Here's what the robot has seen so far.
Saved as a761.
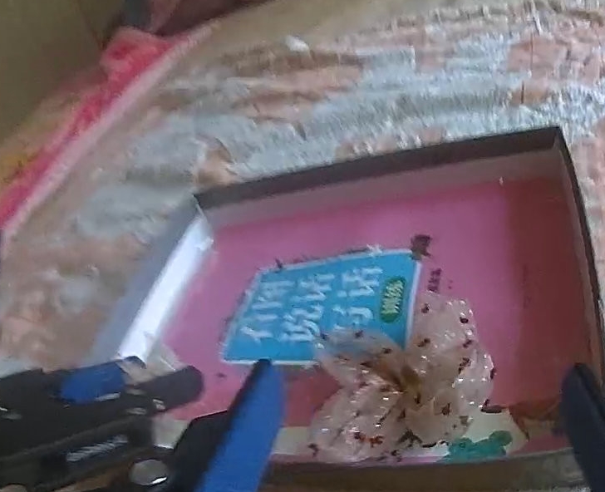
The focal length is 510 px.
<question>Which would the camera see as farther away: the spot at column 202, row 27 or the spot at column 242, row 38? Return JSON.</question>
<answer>{"answer": "spot at column 202, row 27"}</answer>
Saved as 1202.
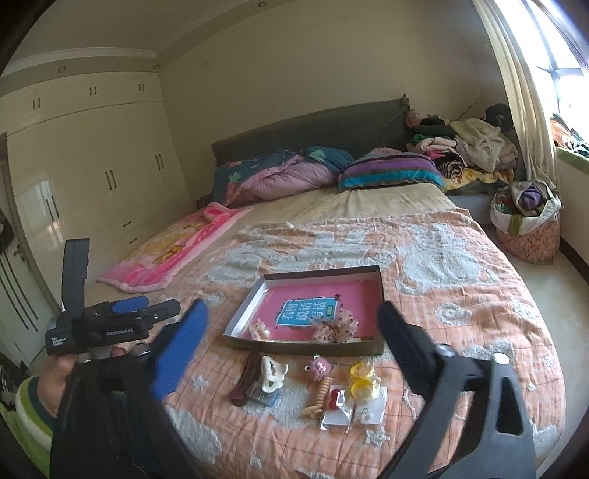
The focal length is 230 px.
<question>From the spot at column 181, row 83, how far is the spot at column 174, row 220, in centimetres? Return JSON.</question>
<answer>{"answer_cm": 193.1}</answer>
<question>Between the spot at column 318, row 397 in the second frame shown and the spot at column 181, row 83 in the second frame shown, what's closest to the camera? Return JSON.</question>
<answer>{"answer": "spot at column 318, row 397 in the second frame shown"}</answer>
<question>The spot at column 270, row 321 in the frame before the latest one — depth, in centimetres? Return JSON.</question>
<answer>{"answer_cm": 32.4}</answer>
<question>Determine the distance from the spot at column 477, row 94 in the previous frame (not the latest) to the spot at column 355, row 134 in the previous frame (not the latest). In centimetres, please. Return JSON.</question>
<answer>{"answer_cm": 12.1}</answer>
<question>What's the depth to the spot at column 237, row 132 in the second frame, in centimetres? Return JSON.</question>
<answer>{"answer_cm": 239.6}</answer>
